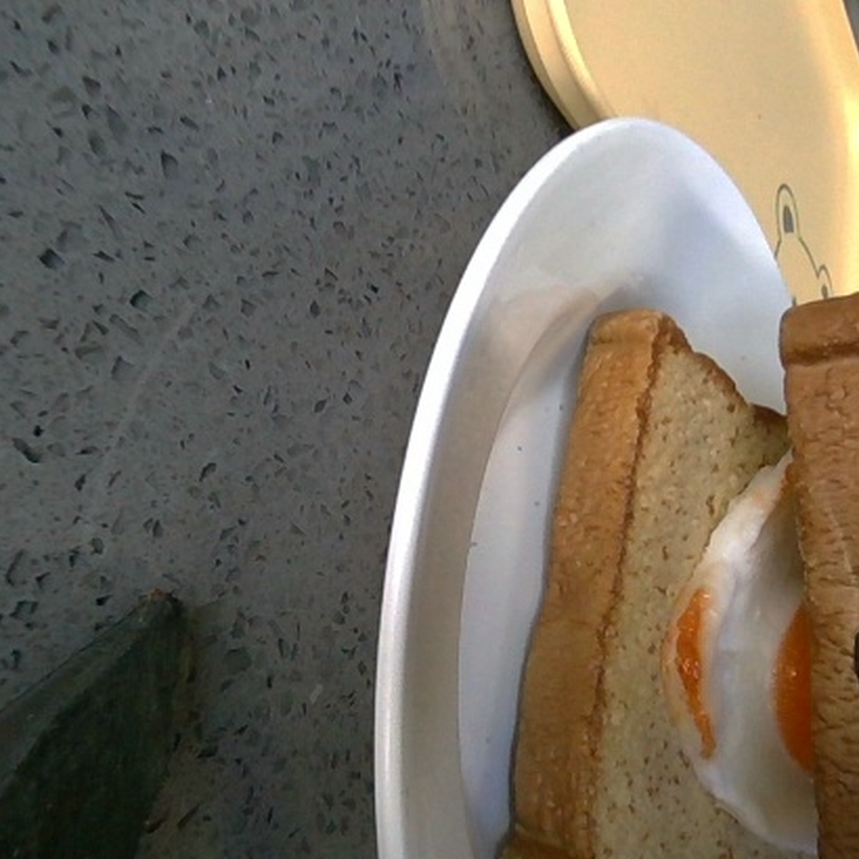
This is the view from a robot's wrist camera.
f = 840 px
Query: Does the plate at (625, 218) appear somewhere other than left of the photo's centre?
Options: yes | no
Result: yes
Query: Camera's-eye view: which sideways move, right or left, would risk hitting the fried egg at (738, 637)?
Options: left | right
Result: right
